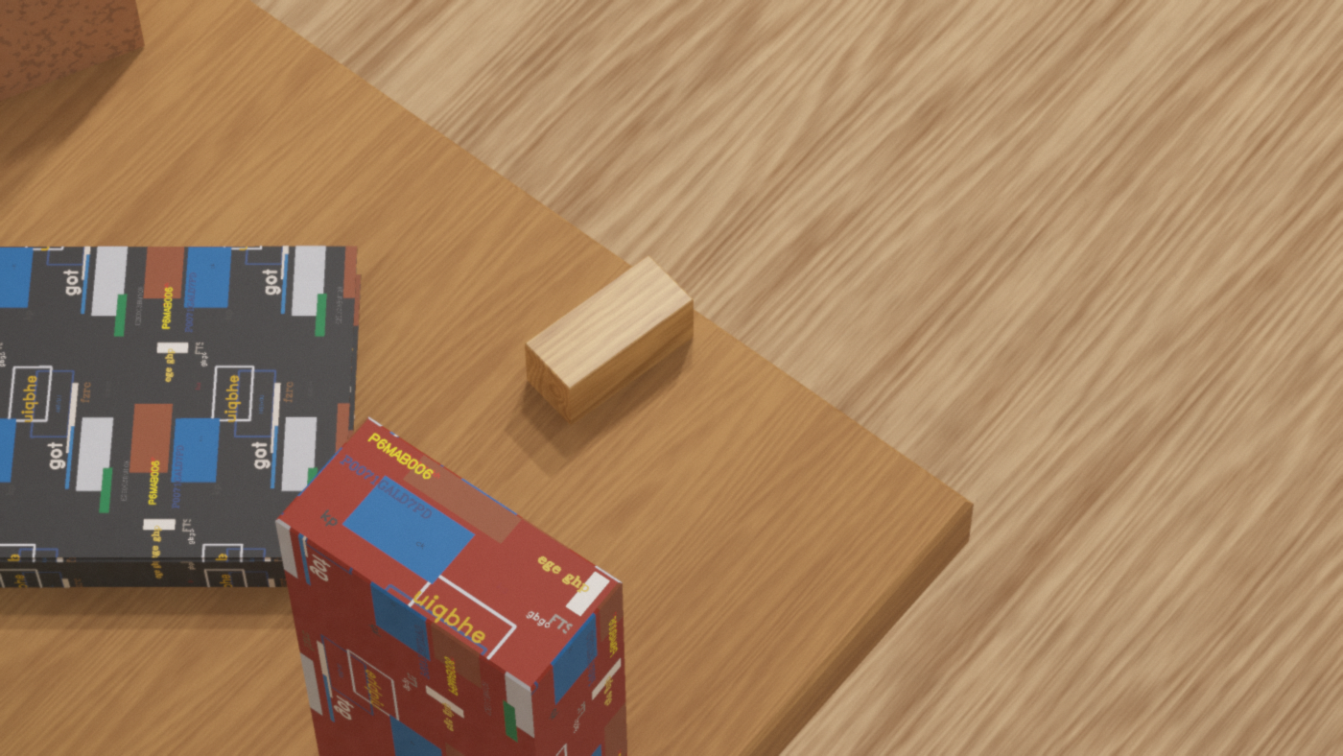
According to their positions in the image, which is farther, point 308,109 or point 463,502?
point 308,109

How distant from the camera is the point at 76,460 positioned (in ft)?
4.177

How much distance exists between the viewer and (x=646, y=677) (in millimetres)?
1253

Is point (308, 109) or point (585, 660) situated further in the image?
point (308, 109)

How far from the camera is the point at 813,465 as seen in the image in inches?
50.89

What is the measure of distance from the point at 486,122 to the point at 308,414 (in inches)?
41.63

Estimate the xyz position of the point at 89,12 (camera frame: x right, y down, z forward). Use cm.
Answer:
(-19.9, -12.5, 135.0)

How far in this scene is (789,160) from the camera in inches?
91.01

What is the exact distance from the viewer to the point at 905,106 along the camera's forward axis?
2.331 m

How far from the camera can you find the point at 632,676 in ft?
4.112

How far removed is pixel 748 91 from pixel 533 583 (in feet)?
4.215

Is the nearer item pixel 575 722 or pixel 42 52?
pixel 575 722

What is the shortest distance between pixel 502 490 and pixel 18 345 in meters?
0.166

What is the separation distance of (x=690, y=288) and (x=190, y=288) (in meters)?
0.975

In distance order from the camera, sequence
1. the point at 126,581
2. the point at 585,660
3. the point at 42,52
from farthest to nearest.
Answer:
1. the point at 42,52
2. the point at 126,581
3. the point at 585,660

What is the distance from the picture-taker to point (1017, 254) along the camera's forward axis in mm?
2278

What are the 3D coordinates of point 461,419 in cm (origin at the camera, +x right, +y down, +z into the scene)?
(-6.9, 1.4, 130.2)

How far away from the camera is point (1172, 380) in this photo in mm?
2234

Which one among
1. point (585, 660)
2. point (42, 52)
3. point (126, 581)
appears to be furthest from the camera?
point (42, 52)

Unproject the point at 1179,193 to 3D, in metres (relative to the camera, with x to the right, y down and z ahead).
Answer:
(0.297, -0.108, 2.299)

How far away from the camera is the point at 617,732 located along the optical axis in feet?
3.768

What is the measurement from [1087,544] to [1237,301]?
0.184 meters

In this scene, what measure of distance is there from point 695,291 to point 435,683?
117.4 centimetres
